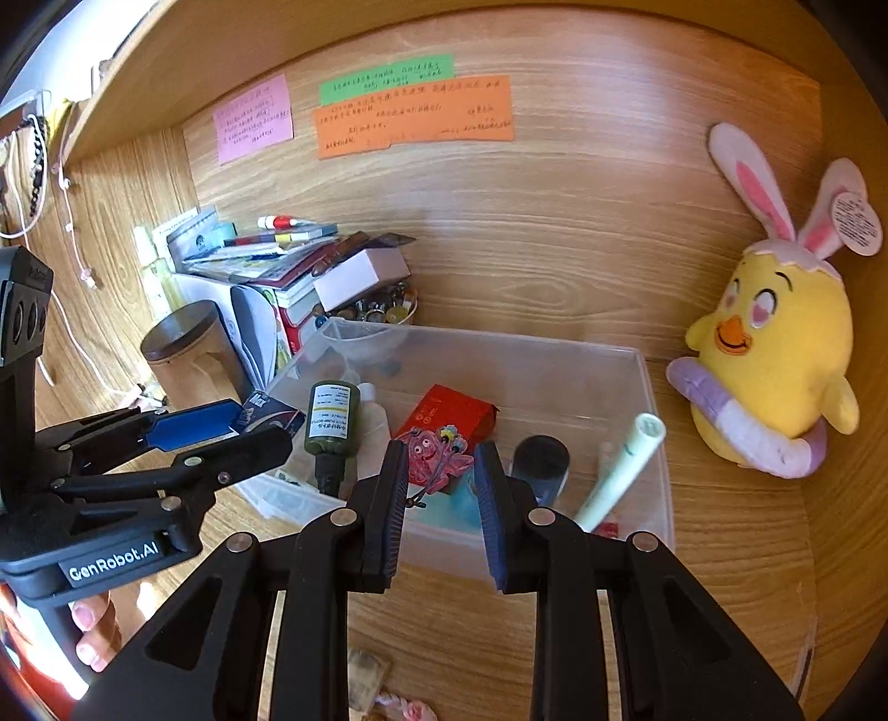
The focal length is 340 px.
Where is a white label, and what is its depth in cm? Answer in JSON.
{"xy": [331, 399], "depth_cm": 24.5}
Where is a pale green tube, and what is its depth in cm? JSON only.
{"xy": [649, 431], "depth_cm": 12.5}
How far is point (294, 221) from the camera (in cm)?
34.8
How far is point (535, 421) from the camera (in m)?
0.28
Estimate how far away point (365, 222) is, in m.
0.35
